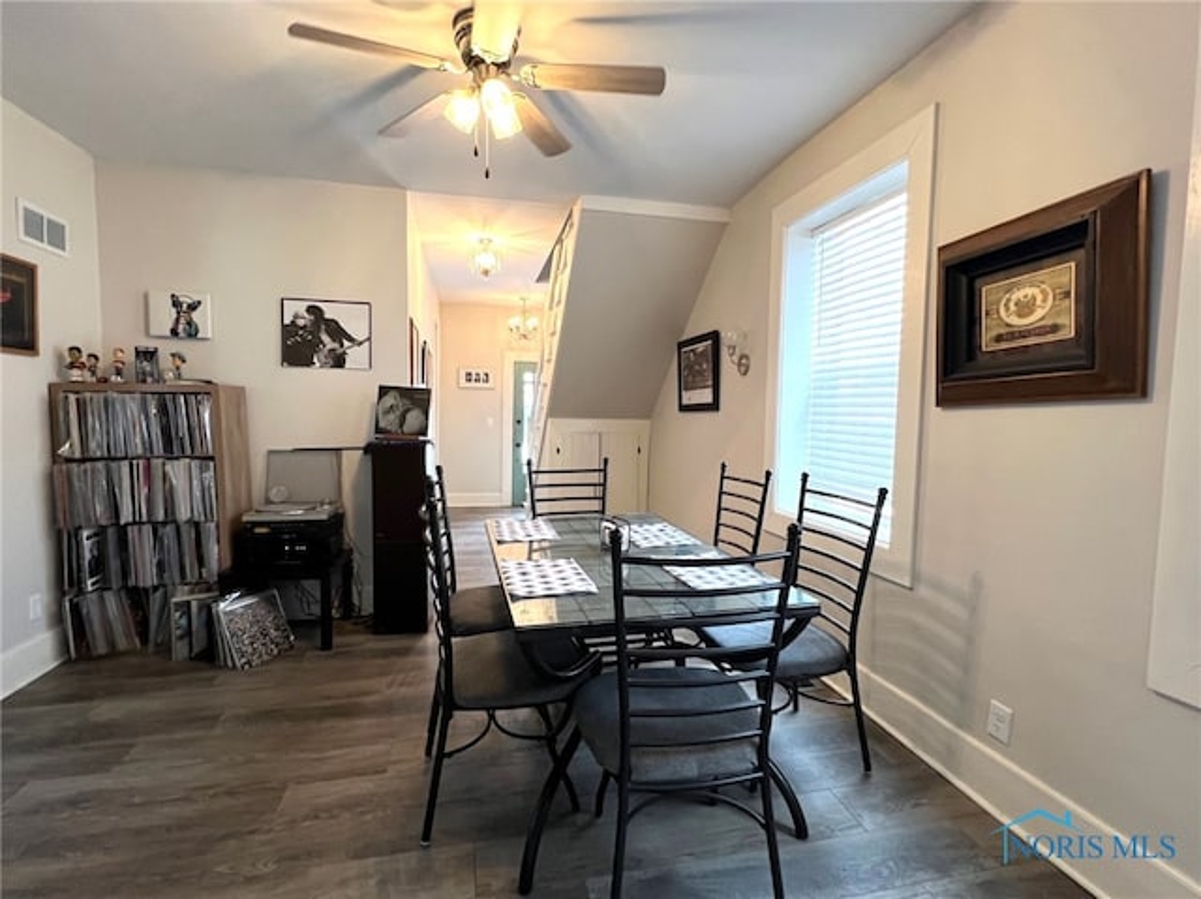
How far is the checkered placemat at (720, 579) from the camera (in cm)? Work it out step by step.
Endpoints: (664, 567), (777, 581)
Real span ≈ 38.0 cm
Apparent span = √((777 − 664)² + (581 − 567)²) = 114 px
Focal length ≈ 560 px
Depth = focal length × real span ÷ apparent span = 560 × 38.0 ÷ 114 = 186.7 cm
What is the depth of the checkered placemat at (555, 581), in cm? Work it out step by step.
Endpoints: (501, 581), (588, 575)
Real span ≈ 27.8 cm
Apparent span = √((588 − 501)² + (581 − 575)²) = 87 px
Depth = focal length × real span ÷ apparent span = 560 × 27.8 ÷ 87 = 178.9 cm
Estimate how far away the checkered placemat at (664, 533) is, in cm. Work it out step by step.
Endpoints: (629, 540), (694, 538)
Real span ≈ 28.5 cm
Apparent span = √((694 − 629)² + (540 − 538)²) = 65 px
Depth = focal length × real span ÷ apparent span = 560 × 28.5 ÷ 65 = 245.5 cm
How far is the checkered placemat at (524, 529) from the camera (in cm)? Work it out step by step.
Endpoints: (490, 530), (555, 530)
Real span ≈ 28.4 cm
Apparent span = 555 − 490 = 65 px
Depth = focal length × real span ÷ apparent span = 560 × 28.4 ÷ 65 = 244.7 cm
